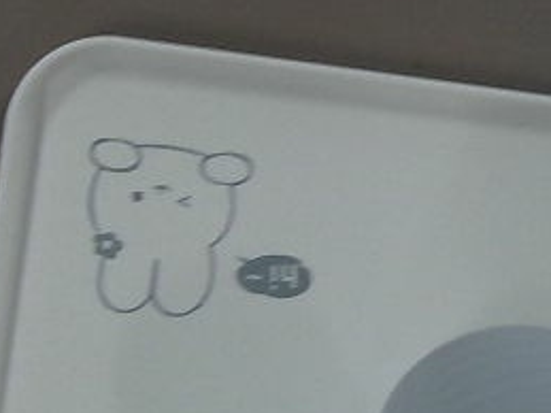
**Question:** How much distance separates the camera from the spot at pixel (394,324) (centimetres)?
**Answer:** 38.3 centimetres

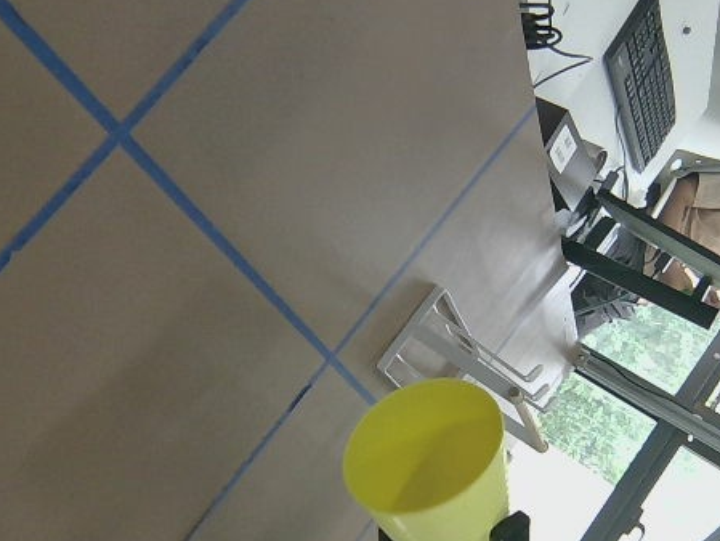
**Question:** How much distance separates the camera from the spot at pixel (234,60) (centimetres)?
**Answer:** 55.8 centimetres

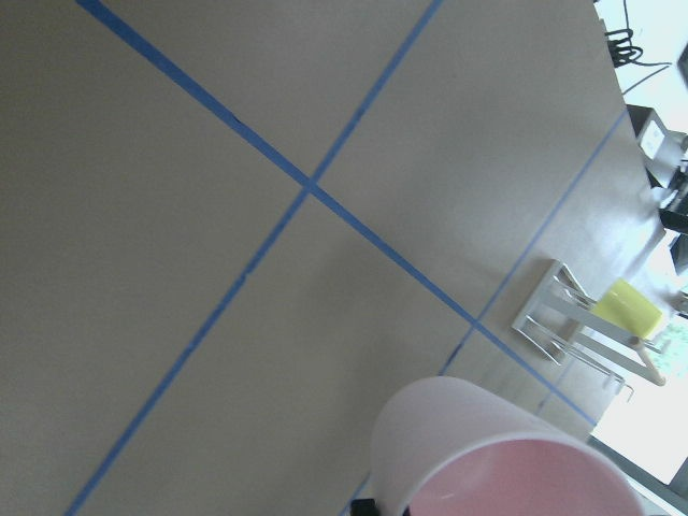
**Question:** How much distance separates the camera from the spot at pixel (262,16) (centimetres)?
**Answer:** 43.1 centimetres

